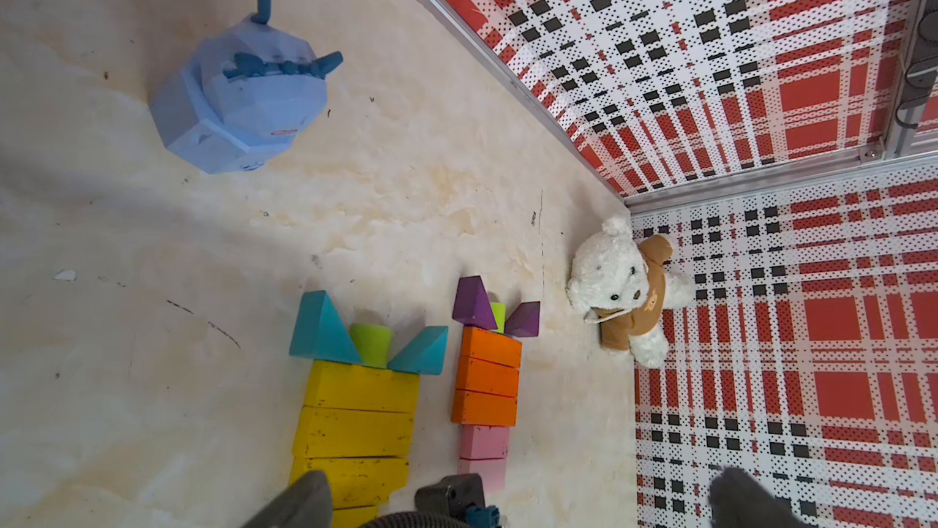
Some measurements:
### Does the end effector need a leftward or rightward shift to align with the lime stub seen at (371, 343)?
left

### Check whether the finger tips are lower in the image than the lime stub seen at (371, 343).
yes

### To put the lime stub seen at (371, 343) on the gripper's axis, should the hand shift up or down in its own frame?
down

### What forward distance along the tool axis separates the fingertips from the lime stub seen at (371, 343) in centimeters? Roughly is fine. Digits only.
20

